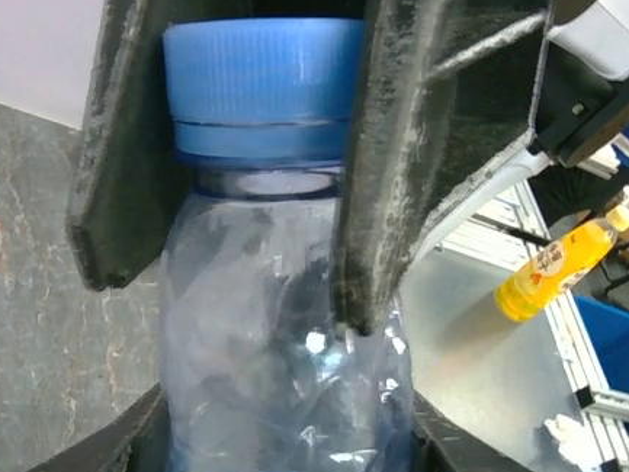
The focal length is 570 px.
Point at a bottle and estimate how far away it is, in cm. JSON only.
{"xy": [289, 408], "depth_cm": 8.7}
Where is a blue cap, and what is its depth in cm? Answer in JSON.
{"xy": [260, 89], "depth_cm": 7.8}
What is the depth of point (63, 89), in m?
0.716
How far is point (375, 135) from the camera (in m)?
0.070
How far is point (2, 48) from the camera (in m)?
0.671
